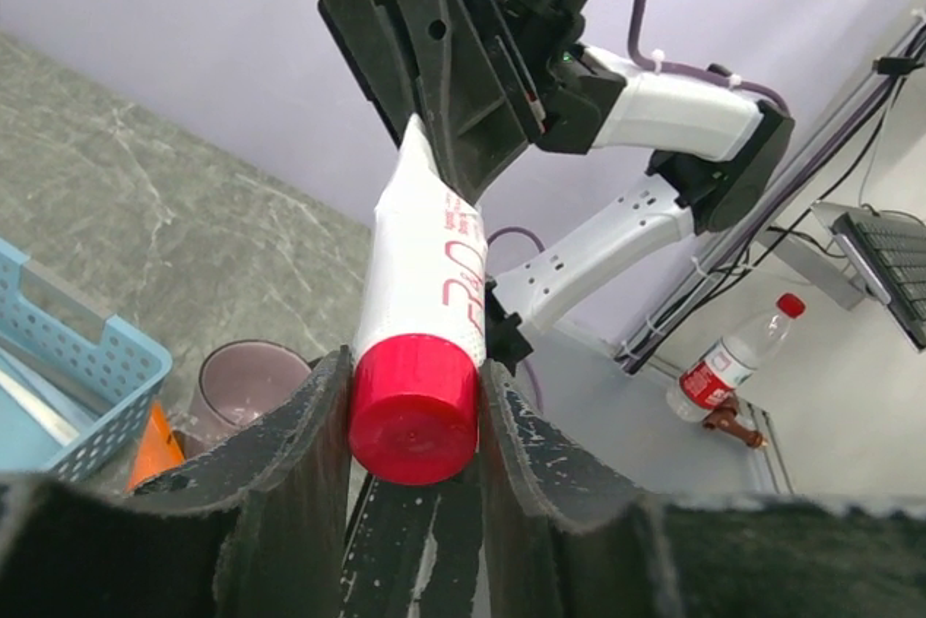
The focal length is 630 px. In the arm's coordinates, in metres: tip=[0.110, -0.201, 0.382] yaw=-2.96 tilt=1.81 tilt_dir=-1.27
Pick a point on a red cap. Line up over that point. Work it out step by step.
Red cap: at (412, 433)
Spot straight below the gripper: (422, 373)
Error right in the picture ~ -0.004 m
Error up in the picture ~ -0.025 m
Picture right, in the arm's axes = (cos(yaw), sin(yaw)) = (cos(-2.96), sin(-2.96)) = (-0.984, -0.181)
Picture up, in the arm's axes = (-sin(yaw), cos(yaw)) = (0.181, -0.984)
Move = error right * picture right + error up * picture up = -0.004 * (-0.984, -0.181) + (-0.025) * (0.181, -0.984) = (-0.001, 0.025) m
Target = tip + move = (0.110, -0.201) + (-0.001, 0.025) = (0.109, -0.176) m
Distance to move = sqrt((-0.001)**2 + 0.025**2) = 0.025 m
Lined up before moving (within 0.02 m)? 0.025 >= 0.02, so no
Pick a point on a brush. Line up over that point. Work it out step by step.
Brush: at (56, 425)
Spot straight below the gripper: (422, 373)
Error right in the picture ~ -0.159 m
Error up in the picture ~ 0.215 m, after correcting for the viewing angle (in raw pixels, the point is below the landing spot)
Picture right, in the arm's axes = (cos(yaw), sin(yaw)) = (cos(-2.96), sin(-2.96)) = (-0.984, -0.181)
Picture up, in the arm's axes = (-sin(yaw), cos(yaw)) = (0.181, -0.984)
Move = error right * picture right + error up * picture up = -0.159 * (-0.984, -0.181) + 0.215 * (0.181, -0.984) = (0.195, -0.183) m
Target = tip + move = (0.110, -0.201) + (0.195, -0.183) = (0.305, -0.384) m
Distance to move = sqrt(0.195**2 + (-0.183)**2) = 0.267 m
Lined up before moving (within 0.02 m)? 0.267 >= 0.02, so no
